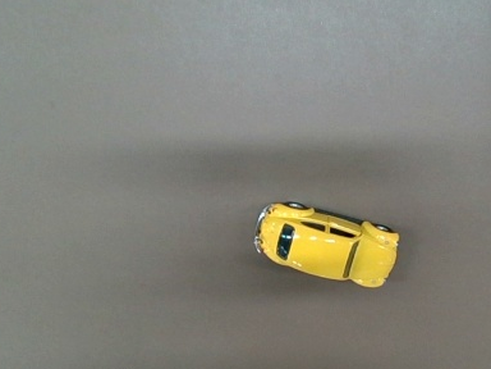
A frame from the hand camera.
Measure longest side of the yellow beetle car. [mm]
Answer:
107
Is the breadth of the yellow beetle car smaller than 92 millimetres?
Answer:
Yep
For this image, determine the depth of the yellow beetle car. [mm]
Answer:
355
